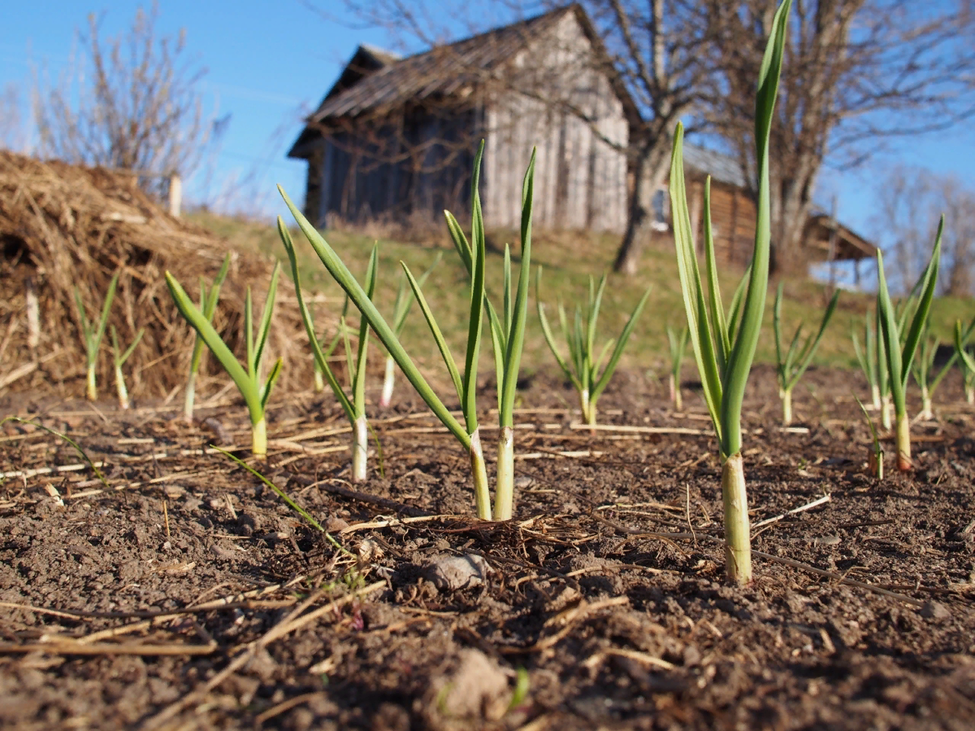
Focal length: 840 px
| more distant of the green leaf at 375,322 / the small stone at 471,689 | the green leaf |
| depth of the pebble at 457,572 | 39 centimetres |
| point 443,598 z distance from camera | 38 centimetres |
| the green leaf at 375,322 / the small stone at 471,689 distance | 17 centimetres |
